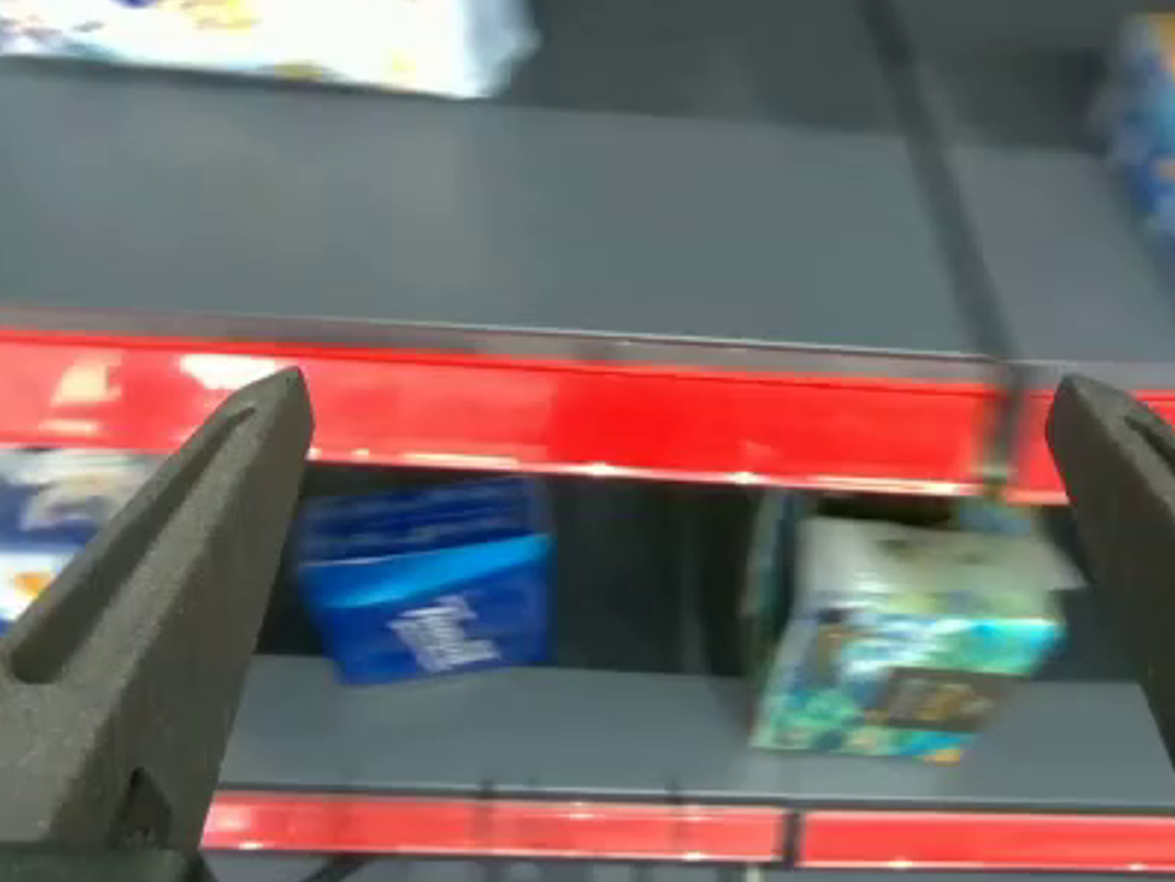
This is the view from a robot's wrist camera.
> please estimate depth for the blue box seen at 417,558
approx. 57.2 cm
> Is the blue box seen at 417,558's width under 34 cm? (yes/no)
yes
